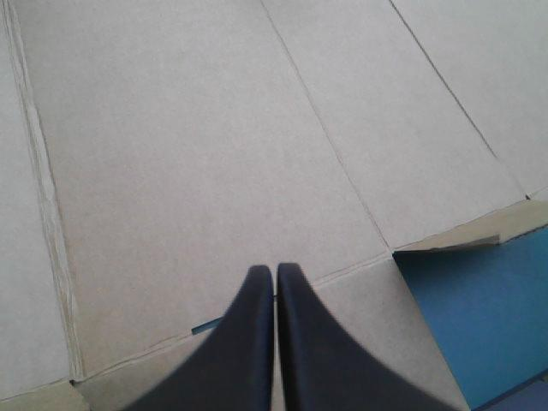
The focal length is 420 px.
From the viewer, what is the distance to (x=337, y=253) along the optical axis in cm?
25.2

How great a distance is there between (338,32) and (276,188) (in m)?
0.135

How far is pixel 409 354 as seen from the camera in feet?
0.773

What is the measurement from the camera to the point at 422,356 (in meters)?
0.236

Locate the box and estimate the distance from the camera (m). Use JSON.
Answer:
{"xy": [214, 129], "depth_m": 0.273}

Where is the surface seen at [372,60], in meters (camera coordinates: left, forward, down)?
(-0.074, 0.308, -0.090)

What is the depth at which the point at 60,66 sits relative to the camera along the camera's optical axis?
28.3cm

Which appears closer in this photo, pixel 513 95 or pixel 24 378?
pixel 24 378

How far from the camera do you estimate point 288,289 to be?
0.099m

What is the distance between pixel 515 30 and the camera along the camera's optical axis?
0.335 m

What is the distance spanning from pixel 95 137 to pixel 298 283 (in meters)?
0.205

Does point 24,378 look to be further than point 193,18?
No

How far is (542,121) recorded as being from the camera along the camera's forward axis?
0.303m

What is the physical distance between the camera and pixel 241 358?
0.074m

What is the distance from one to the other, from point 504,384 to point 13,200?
0.292 metres

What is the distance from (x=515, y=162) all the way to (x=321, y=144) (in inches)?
5.17

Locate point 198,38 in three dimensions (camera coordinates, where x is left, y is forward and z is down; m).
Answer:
(0.051, 0.300, -0.103)
